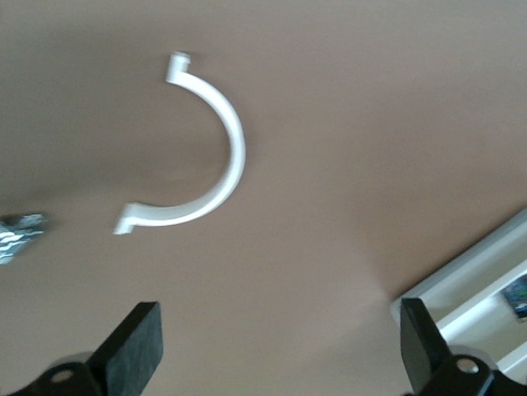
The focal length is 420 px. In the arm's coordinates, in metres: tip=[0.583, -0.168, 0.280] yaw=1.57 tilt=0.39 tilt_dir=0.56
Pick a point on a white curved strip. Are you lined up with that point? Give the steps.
White curved strip: at (138, 213)
Spot straight below the gripper: (238, 105)
Offset right in the image: about -0.113 m
Offset up in the image: about -0.103 m
Image right, in the arm's axes = (cos(yaw), sin(yaw)) = (cos(1.57), sin(1.57)) = (0.001, 1.000)
Image up, in the arm's axes = (-sin(yaw), cos(yaw)) = (-1.000, 0.001)
Move = offset right * image right + offset up * image up = -0.113 * (0.001, 1.000) + (-0.103) * (-1.000, 0.001) = (0.103, -0.113) m
Goal = tip + move = (0.583, -0.168) + (0.103, -0.113) = (0.686, -0.281) m
Length of the move = sqrt(0.103^2 + (-0.113)^2) = 0.153 m
Lined up (within 0.02 m)? 0.153 >= 0.02, so no
